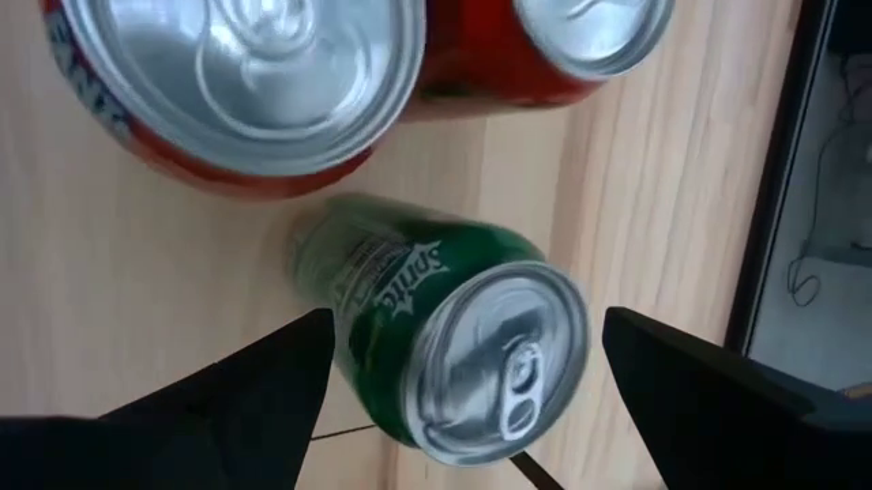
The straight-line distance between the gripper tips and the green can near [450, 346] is 1.5 cm.
